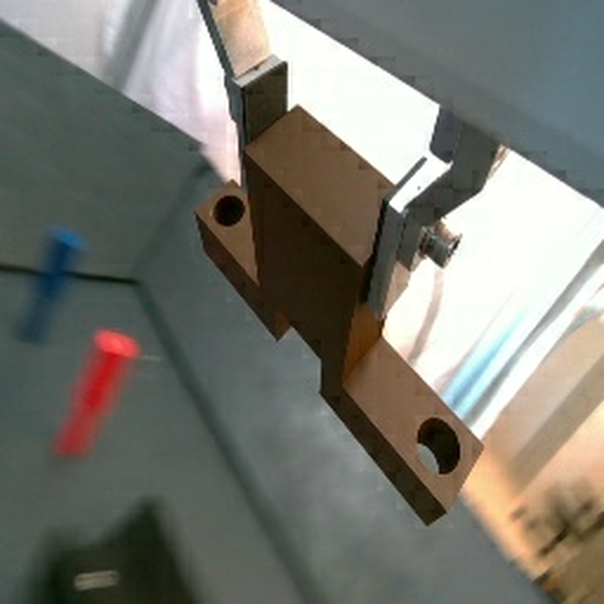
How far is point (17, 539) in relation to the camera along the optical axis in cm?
26.8

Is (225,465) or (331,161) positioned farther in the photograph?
(225,465)

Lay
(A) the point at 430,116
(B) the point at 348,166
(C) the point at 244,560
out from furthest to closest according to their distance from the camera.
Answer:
(A) the point at 430,116
(C) the point at 244,560
(B) the point at 348,166

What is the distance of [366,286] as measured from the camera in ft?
0.43

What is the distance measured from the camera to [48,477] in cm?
30.8

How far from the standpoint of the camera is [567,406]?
1515 mm

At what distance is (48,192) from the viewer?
449mm

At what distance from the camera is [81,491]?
318 millimetres

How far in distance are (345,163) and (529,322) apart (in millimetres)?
584

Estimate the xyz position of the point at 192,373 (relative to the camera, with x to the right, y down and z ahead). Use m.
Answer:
(-0.141, 0.071, 0.506)

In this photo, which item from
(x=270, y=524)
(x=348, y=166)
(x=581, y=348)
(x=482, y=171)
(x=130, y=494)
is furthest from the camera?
(x=581, y=348)

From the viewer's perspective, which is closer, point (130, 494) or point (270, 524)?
point (130, 494)

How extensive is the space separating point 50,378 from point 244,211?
27.0 cm

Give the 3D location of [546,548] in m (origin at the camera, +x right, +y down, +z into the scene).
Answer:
(1.073, 0.782, 1.563)

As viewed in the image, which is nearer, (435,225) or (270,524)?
(435,225)

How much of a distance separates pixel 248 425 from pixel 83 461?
0.20 meters

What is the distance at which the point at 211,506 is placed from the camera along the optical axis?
40.0 centimetres

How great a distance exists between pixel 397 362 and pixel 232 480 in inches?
12.56

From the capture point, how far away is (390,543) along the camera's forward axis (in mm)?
428

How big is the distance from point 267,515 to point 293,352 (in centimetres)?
16.4

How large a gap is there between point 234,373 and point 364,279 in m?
0.40

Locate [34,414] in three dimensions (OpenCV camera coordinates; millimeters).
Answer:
(-238, 75, 334)

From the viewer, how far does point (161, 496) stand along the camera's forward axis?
36.7 centimetres
